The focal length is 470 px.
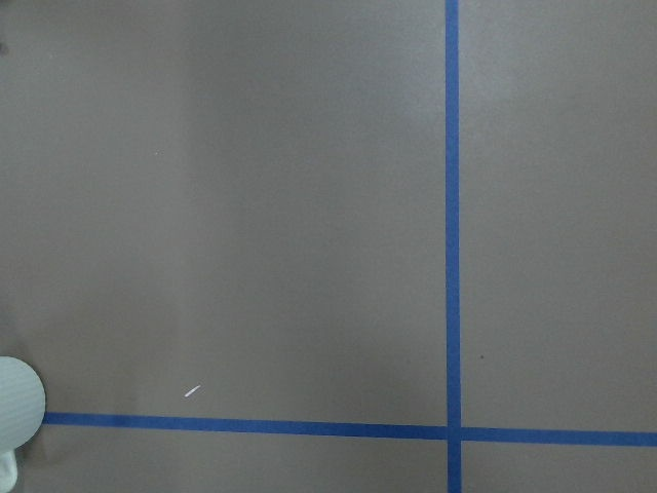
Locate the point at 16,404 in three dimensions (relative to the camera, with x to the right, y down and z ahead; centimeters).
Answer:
(-24.0, 12.2, 36.2)

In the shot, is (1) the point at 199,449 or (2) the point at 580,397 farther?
(1) the point at 199,449

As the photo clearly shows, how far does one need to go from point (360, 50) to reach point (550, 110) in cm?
15.3

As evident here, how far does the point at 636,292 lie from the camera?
0.344 meters

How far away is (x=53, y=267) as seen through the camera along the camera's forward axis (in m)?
0.401

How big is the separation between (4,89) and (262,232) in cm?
26.8

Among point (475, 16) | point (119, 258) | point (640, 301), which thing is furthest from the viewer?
point (119, 258)

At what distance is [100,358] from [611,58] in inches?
18.35

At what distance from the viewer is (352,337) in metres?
0.367

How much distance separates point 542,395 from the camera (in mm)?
348

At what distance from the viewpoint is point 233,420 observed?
0.375m

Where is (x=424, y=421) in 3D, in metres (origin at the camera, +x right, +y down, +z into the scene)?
(0.071, 0.133, 0.357)

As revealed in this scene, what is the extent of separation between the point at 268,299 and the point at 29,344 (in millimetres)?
211

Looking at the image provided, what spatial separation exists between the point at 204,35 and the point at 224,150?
0.100 metres

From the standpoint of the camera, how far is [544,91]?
360 mm

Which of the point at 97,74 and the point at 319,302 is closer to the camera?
the point at 319,302

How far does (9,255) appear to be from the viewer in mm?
407

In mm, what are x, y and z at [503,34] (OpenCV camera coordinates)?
(134, -163, 367)

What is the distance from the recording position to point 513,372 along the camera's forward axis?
13.83 inches

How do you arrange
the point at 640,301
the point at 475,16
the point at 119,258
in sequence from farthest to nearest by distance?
the point at 119,258 > the point at 475,16 > the point at 640,301

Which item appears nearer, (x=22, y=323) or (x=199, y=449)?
(x=199, y=449)

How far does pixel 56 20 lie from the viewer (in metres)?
0.415

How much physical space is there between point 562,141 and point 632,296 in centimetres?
12.5
